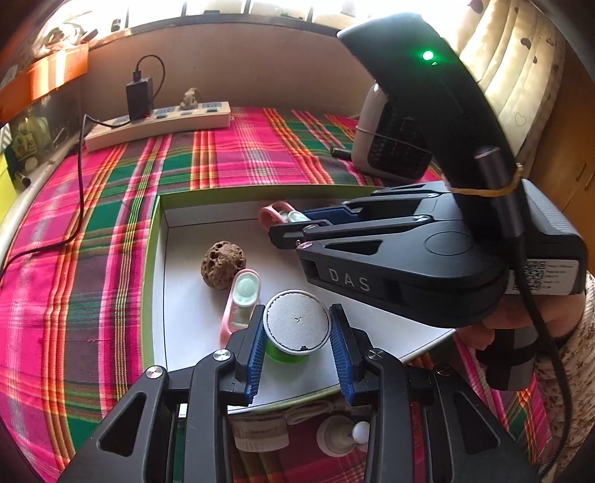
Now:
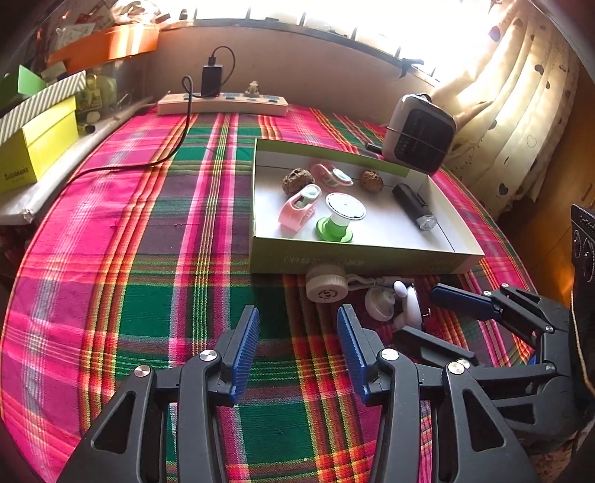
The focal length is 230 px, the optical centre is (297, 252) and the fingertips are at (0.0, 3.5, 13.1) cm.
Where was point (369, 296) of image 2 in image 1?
[322, 434]
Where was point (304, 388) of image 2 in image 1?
out of view
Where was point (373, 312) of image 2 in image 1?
[325, 450]
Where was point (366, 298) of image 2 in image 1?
[318, 435]
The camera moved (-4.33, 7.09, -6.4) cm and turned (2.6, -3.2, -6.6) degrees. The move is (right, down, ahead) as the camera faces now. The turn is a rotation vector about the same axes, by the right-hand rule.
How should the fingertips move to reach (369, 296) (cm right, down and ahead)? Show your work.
In image 1: (322, 434)
Lens distortion: too large to triangulate
Depth ≈ 14.8 cm
Right of the camera ≈ 4.9 cm
Down from the camera ≈ 3.0 cm
Offset = (right, down, depth) - fingertips = (4.9, 3.0, 14.8) - (0.0, 3.5, 13.1) = (4.9, -0.5, 1.7) cm
Would closing now pinch that exact spot? no
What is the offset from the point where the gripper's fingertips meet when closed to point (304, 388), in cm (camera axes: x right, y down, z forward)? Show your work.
In image 1: out of view, so can't triangulate
Depth ≈ 11.5 cm
Right of the camera ≈ 0.4 cm
Down from the camera ≈ 7.8 cm
Offset = (right, down, depth) - fingertips = (0.4, 7.8, 11.5) - (0.0, 3.5, 13.1) = (0.4, 4.3, -1.6) cm
Would closing now pinch that exact spot? no
